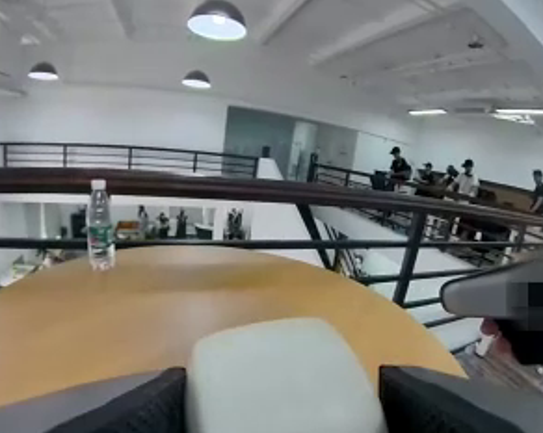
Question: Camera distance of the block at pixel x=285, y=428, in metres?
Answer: around 0.060m

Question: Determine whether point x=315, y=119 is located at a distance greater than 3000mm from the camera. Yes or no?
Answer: yes

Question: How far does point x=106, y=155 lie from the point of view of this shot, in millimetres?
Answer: around 5802mm

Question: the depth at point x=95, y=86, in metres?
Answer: around 5.341m

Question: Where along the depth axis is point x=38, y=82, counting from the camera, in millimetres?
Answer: around 4778mm

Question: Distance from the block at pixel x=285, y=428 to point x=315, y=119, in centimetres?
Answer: around 769.9cm

